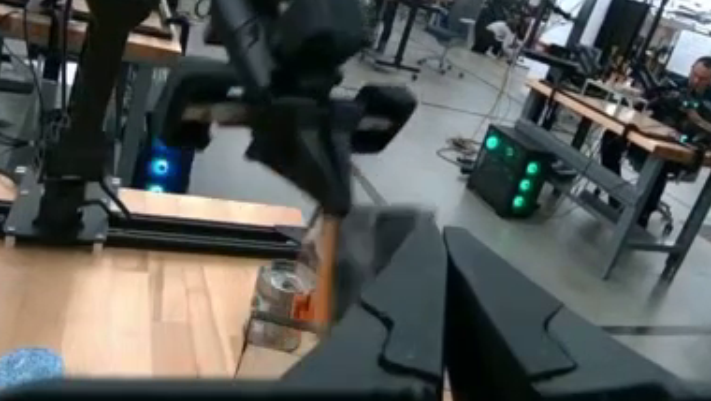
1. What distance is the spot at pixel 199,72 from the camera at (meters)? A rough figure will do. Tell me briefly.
Estimated at 0.4 m.
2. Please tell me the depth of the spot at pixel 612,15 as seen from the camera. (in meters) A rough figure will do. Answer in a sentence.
The camera is 3.8 m from the spot at pixel 612,15.
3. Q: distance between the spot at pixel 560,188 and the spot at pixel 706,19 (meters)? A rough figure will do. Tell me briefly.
Somewhere around 1.7 m.
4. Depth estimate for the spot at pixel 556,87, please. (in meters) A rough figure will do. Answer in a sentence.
It's roughly 3.6 m from the lens.
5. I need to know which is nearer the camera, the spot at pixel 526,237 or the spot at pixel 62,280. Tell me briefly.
Looks like the spot at pixel 62,280.
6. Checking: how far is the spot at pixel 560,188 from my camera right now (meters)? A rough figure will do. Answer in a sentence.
The depth is 4.0 m.
